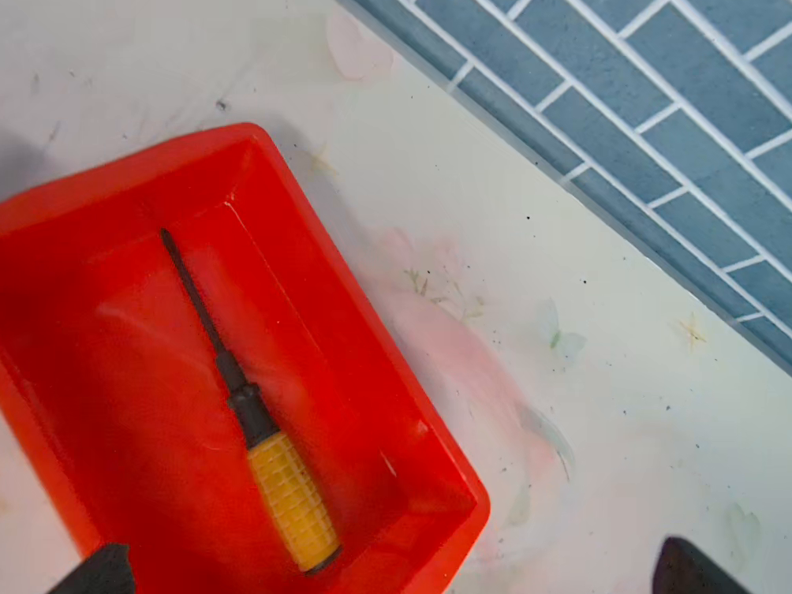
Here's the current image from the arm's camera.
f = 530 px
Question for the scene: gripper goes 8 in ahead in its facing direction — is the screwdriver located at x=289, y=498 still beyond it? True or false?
false
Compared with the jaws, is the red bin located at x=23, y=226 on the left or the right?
left
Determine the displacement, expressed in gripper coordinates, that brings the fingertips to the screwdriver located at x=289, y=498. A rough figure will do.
left by 4 cm, down by 11 cm and forward by 10 cm
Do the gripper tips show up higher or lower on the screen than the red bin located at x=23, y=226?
lower
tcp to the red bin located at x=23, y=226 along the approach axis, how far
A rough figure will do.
approx. 11 cm
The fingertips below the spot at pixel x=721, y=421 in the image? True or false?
true
